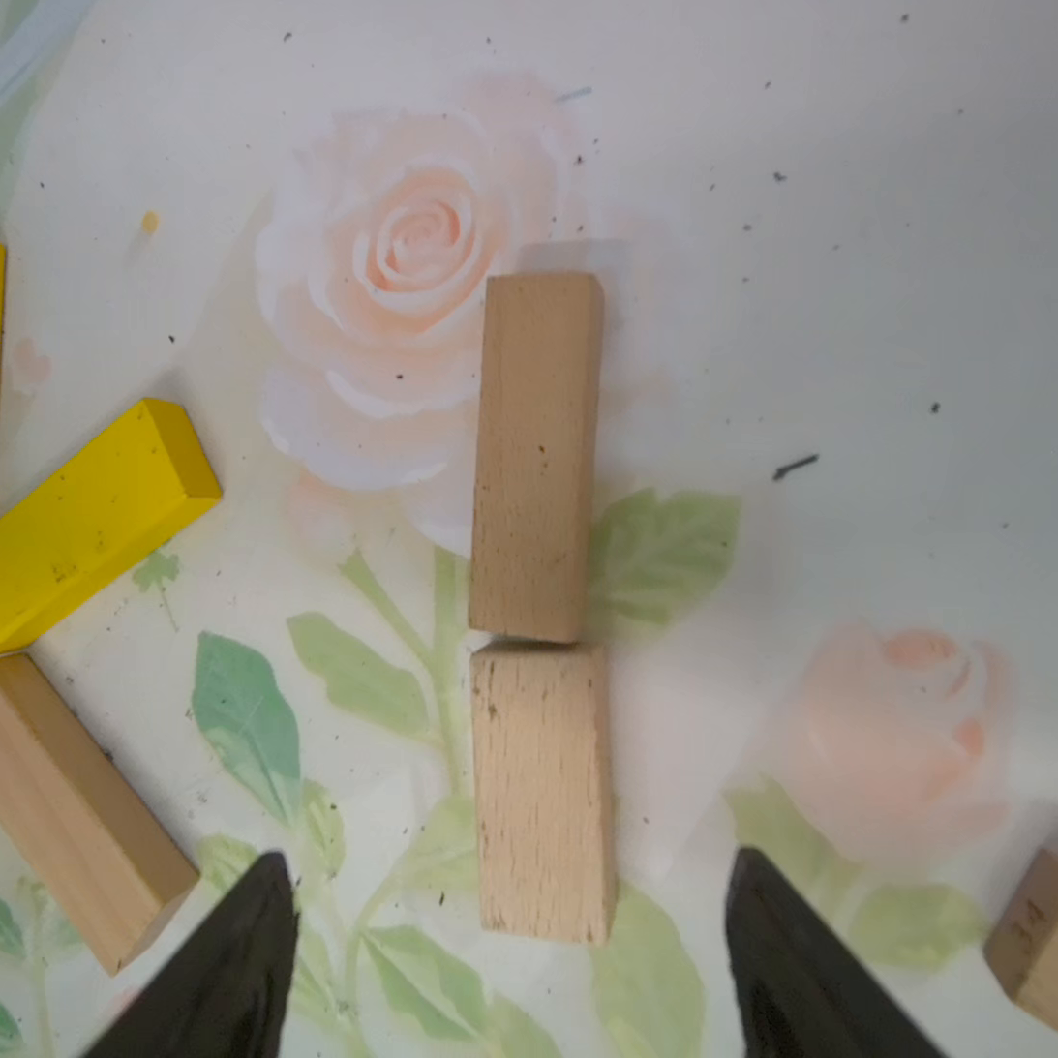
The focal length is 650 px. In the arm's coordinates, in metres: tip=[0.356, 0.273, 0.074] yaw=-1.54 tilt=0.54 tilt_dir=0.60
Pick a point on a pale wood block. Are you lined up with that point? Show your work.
Pale wood block: pixel (540, 688)
Spot straight below the gripper: (582, 744)
Offset right in the image ≈ -0.010 m
Offset up in the image ≈ 0.011 m
Image right, in the arm's axes = (cos(yaw), sin(yaw)) = (cos(-1.54), sin(-1.54)) = (0.031, -1.000)
Image up, in the arm's axes = (-sin(yaw), cos(yaw)) = (1.000, 0.031)
Move = offset right * image right + offset up * image up = -0.010 * (0.031, -1.000) + 0.011 * (1.000, 0.031) = (0.011, 0.010) m
Target = tip + move = (0.356, 0.273) + (0.011, 0.010) = (0.367, 0.283) m
Distance to move = sqrt(0.011^2 + 0.010^2) = 0.015 m
Lined up (within 0.02 m)? 0.015 < 0.02, so yes
